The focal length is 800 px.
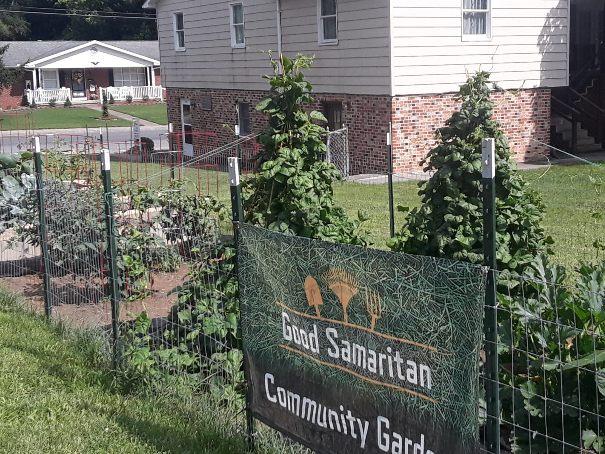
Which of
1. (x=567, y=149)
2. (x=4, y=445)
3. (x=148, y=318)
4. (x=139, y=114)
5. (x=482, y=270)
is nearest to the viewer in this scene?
(x=482, y=270)

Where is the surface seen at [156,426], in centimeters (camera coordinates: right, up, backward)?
(-86, -117, -485)

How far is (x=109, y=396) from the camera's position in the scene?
212 inches

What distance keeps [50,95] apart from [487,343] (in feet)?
176

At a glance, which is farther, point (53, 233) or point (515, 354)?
point (53, 233)

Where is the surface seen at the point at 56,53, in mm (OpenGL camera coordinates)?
(-16030, 11358, -52162)

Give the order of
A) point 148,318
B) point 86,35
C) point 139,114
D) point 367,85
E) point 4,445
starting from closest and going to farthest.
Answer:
point 4,445
point 148,318
point 367,85
point 139,114
point 86,35

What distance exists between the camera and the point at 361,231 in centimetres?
869

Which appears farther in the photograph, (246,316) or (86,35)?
(86,35)

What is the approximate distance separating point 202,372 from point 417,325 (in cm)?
245

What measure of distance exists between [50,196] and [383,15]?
11.2 m

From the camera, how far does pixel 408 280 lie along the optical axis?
3.14m

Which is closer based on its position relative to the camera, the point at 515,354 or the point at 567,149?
the point at 515,354

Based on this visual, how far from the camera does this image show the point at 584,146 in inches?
872

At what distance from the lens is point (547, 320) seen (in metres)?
3.42

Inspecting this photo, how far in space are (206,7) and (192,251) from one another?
1916cm

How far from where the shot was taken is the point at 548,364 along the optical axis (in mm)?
3603

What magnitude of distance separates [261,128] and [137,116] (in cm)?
2458

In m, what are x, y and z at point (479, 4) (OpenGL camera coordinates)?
(4.26, 5.34, -18.71)

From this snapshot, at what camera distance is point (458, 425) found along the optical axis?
305cm

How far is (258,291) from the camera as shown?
4.10 meters

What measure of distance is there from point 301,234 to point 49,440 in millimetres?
1912

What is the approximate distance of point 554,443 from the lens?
12.3ft
